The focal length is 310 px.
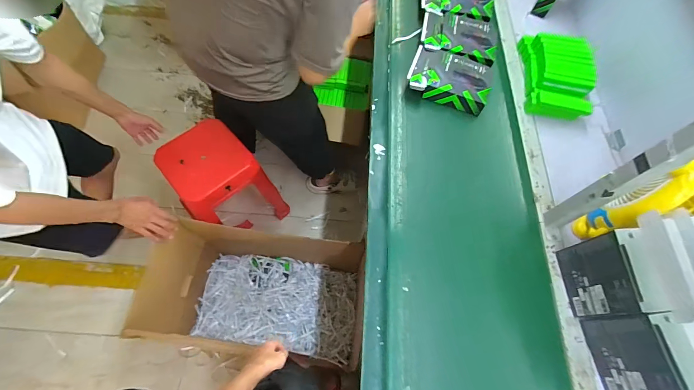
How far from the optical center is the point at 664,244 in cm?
57.4

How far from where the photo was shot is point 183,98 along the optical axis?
1.80 metres

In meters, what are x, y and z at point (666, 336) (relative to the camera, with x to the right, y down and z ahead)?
(0.587, 0.259, 0.577)

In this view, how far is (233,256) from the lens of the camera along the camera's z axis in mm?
1399

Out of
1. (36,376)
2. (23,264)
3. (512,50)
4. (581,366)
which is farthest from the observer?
(23,264)

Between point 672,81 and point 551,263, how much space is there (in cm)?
51.5

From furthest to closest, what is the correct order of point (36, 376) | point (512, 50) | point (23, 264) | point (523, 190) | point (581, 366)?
point (23, 264) > point (36, 376) > point (512, 50) > point (523, 190) > point (581, 366)

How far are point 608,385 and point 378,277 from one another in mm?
524

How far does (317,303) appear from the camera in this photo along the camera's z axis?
129.4 cm

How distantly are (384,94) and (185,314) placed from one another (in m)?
1.10

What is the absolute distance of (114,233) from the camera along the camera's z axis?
1027mm

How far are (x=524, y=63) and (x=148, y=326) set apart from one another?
1427mm

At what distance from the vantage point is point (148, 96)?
5.924ft

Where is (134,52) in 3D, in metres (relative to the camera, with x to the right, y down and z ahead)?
(-1.270, -0.855, 1.882)

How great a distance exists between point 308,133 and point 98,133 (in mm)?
1154

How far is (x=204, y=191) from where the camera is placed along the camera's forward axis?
3.735ft

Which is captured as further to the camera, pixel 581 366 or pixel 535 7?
pixel 535 7

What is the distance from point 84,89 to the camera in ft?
2.92

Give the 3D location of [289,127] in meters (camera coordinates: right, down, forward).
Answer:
(-0.265, -0.311, 1.441)

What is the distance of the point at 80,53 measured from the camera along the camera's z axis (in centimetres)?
164.8

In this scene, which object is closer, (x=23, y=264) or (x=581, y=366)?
(x=581, y=366)

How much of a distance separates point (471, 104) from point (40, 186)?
1164 mm

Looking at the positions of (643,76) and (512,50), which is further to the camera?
(512,50)
